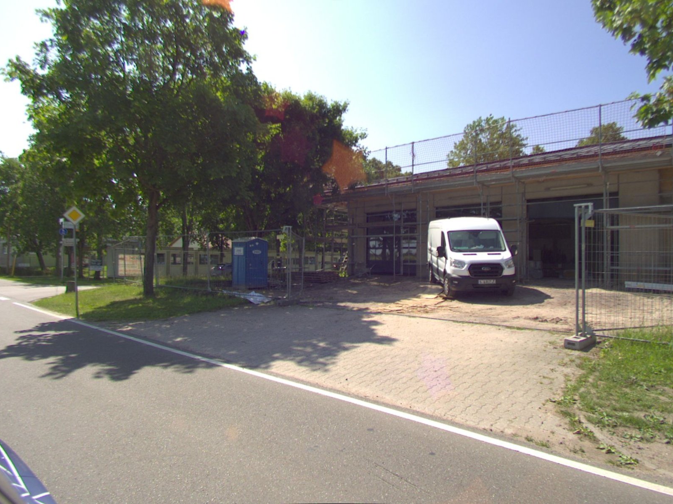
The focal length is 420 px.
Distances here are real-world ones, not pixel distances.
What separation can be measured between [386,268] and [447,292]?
980cm

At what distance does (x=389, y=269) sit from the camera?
76.9ft

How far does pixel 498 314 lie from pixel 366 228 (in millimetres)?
14335

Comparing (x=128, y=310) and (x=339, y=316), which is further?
(x=128, y=310)

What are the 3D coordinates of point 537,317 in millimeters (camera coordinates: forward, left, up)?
(9154, -4408, -1389)

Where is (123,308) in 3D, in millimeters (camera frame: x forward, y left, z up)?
(12128, 6118, -1575)

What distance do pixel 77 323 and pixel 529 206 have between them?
17407 millimetres

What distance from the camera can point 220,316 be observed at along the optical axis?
33.1 feet

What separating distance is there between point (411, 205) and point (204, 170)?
12.8 m

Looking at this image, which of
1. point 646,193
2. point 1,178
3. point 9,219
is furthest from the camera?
point 1,178

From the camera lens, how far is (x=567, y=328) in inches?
281

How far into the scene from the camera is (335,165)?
19467 mm

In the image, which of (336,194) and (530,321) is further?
(336,194)

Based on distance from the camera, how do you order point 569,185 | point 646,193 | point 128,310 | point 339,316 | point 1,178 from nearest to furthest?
point 339,316, point 128,310, point 646,193, point 569,185, point 1,178

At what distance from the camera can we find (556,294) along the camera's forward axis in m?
12.4

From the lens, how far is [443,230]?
13654 mm

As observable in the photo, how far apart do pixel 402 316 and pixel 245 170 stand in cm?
660

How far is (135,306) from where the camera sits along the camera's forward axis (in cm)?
1217

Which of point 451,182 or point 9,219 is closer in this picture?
point 451,182

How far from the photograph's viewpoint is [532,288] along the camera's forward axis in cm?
1414

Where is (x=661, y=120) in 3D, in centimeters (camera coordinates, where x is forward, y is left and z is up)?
(452, -353, 139)

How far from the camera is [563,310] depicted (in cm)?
1027

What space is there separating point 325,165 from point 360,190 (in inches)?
209
